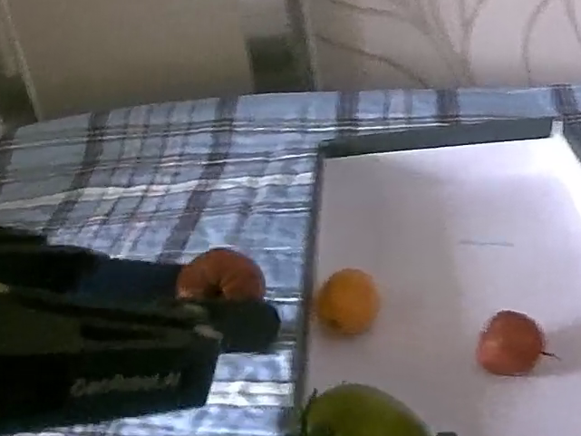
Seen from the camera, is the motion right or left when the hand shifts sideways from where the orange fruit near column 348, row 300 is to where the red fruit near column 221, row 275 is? Left.
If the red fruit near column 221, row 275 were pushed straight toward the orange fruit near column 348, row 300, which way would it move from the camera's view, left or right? Right.
